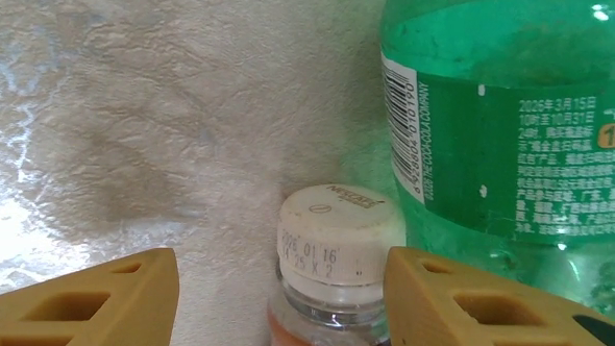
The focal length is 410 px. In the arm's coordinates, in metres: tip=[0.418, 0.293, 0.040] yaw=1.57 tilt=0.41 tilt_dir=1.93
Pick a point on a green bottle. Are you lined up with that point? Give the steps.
Green bottle: at (510, 79)
Going straight down, the gripper lands at: (275, 254)
Gap right in the image ≈ 0.028 m
Gap up in the image ≈ 0.047 m
Image right, in the arm's axes = (cos(yaw), sin(yaw)) = (cos(1.57), sin(1.57)) = (0.001, 1.000)
Image up, in the arm's axes = (-sin(yaw), cos(yaw)) = (-1.000, 0.001)
Move = gap right * image right + gap up * image up = 0.028 * (0.001, 1.000) + 0.047 * (-1.000, 0.001) = (-0.047, 0.028) m
Target = tip + move = (0.418, 0.293) + (-0.047, 0.028) = (0.371, 0.321) m
Distance to move = sqrt((-0.047)^2 + 0.028^2) = 0.055 m
Lined up (within 0.02 m)? 0.055 >= 0.02, so no
